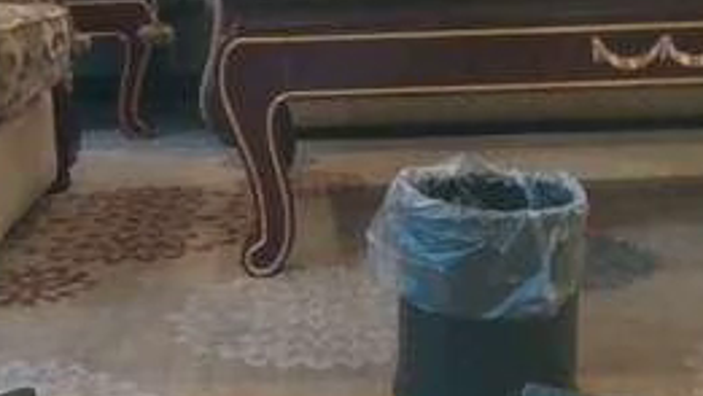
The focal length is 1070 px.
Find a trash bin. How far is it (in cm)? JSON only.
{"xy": [472, 238], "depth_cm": 118.4}
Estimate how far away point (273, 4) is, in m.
1.73
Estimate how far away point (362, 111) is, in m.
2.85
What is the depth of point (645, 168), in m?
2.50
